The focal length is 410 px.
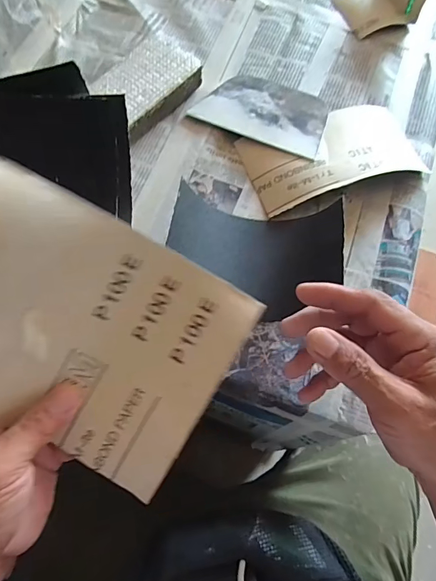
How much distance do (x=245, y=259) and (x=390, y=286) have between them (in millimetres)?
138

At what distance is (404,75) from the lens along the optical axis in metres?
0.50

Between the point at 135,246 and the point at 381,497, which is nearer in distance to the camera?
the point at 135,246

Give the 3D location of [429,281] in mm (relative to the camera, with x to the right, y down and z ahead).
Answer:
(472, -18, 930)

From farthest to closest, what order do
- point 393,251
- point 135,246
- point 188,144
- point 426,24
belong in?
1. point 426,24
2. point 188,144
3. point 393,251
4. point 135,246

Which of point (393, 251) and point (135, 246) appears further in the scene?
point (393, 251)

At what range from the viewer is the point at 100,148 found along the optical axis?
0.38 meters

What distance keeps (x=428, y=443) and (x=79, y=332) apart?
229 mm

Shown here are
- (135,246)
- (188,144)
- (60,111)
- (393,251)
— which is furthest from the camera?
(188,144)

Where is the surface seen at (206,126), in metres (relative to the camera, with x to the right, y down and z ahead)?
(-0.013, -0.177, 0.453)

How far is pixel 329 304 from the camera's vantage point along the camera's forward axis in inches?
11.10

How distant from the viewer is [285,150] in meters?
0.44

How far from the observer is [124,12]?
0.51 meters

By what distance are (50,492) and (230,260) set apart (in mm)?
241

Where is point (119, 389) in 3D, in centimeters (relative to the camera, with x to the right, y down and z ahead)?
(-6.8, 6.8, 27.6)

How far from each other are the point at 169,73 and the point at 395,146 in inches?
9.89

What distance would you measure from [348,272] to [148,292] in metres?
0.21

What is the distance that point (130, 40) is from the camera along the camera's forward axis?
0.49 metres

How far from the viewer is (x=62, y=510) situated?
482 millimetres

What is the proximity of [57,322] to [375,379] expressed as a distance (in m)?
0.20

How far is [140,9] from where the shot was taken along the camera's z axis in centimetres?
51.0

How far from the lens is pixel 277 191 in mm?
417

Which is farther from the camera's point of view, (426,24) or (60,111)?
(426,24)
